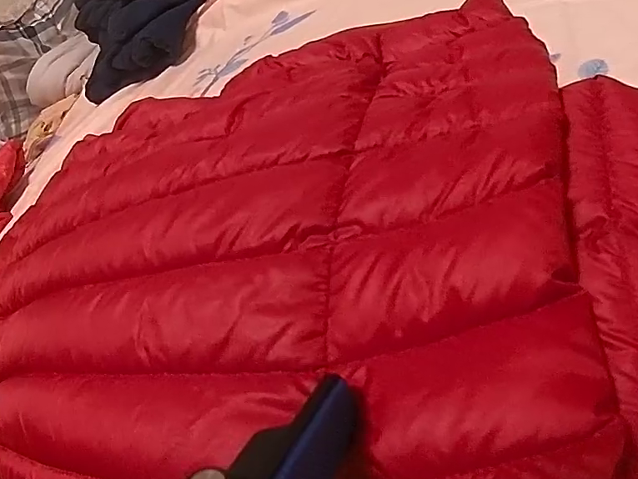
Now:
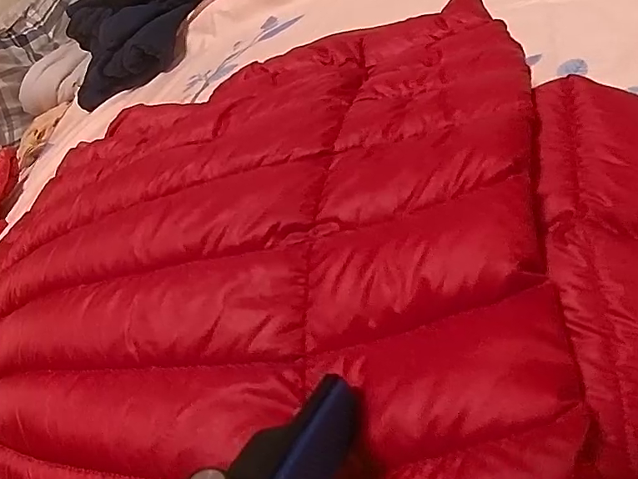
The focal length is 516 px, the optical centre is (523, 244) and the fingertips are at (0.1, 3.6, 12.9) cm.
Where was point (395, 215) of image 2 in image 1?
[422, 219]
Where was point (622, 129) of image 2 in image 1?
out of view
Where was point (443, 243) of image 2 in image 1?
[473, 249]
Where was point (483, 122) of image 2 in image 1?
[511, 123]
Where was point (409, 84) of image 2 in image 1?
[432, 82]
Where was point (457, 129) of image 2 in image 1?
[484, 130]
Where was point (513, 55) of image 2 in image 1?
[538, 54]
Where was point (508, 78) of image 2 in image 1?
[535, 77]
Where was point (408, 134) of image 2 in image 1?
[433, 134]
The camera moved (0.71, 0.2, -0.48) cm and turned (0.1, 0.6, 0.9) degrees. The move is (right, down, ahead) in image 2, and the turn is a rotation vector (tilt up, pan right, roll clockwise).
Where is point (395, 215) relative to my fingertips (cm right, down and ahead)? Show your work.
In image 1: (422, 219)
Lens distortion: small
Without the rotation = (422, 219) rotated by (-0.1, -0.6, -0.9) degrees = (416, 221)
Shift in x = 416 - 395 = 21 px
Pixels from centre = 416 - 523 = -107 px
Depth = (focal length * move right - pixels from centre * move ahead) / shift = (516 * 0.71 - (-107) * (-0.48)) / 21 = (366.36 - 51.36) / 21 = 315 / 21 = 15.0 cm
Right of the camera = (x - centre x) * depth / focal length = (395 - 523) * 15.0 / 516 = -3.7 cm
Down from the camera = (y - centre y) * depth / focal length = (215 - 244) * 15.0 / 516 = -0.8 cm
From the fingertips = (right, down, depth) - fingertips = (-3.7, -0.8, 15.0) - (0.1, 3.6, 12.9) = (-3.8, -4.4, 2.1) cm
Between the fingers? no
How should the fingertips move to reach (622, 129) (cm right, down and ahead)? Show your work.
In image 1: out of view, so can't triangulate
Depth: about 18.2 cm
Right of the camera: about 3.6 cm
Down from the camera: about -4.2 cm
From the fingertips = (right, down, depth) - fingertips = (3.6, -4.2, 18.2) - (0.1, 3.6, 12.9) = (3.5, -7.8, 5.3) cm
Between the fingers? no
